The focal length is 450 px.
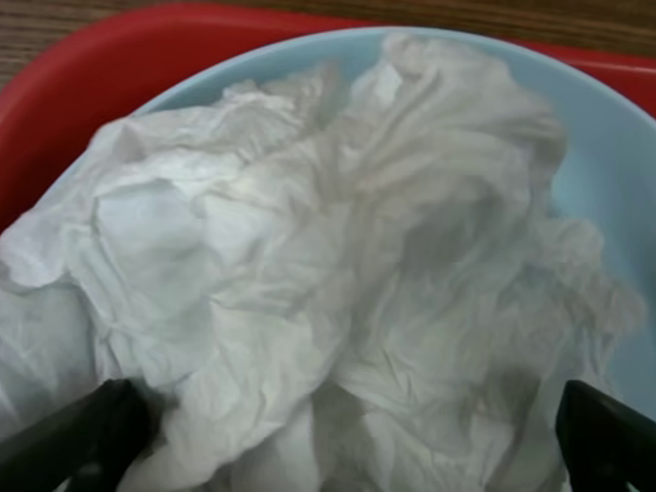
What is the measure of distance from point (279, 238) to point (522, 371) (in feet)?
0.195

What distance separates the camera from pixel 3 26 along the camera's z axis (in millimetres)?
106

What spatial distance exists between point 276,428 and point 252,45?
0.081 metres

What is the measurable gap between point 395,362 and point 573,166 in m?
0.069

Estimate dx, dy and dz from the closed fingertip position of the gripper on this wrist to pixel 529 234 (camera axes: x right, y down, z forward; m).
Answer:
(0.041, -0.037, 0.002)

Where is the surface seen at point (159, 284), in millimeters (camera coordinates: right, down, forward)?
(-30, 7, 81)

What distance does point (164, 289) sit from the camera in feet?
0.267

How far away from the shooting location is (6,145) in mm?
94

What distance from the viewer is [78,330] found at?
0.280ft

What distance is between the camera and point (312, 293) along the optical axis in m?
0.078

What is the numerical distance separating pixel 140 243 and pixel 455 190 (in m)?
0.060

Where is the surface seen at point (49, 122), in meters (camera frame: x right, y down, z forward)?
(-0.059, -0.026, 0.098)

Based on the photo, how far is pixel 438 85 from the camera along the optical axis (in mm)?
90

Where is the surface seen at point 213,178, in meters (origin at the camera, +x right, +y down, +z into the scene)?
(-0.020, -0.012, 0.080)

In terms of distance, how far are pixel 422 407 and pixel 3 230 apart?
0.093m

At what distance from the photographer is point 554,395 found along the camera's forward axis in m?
0.095

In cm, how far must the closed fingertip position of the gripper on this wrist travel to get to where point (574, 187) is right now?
7.9

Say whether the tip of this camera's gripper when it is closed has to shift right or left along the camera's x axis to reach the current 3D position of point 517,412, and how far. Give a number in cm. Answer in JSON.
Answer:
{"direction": "right", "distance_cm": 3.6}

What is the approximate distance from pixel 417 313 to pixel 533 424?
3.6 cm

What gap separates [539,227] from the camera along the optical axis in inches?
3.89

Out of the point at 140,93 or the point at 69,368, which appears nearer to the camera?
the point at 69,368

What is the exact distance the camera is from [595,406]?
0.258ft

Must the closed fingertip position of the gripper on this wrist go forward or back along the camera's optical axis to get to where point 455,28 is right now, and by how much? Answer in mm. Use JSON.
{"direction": "forward", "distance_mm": 23}

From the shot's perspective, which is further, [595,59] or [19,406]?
[595,59]

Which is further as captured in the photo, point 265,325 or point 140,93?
point 140,93
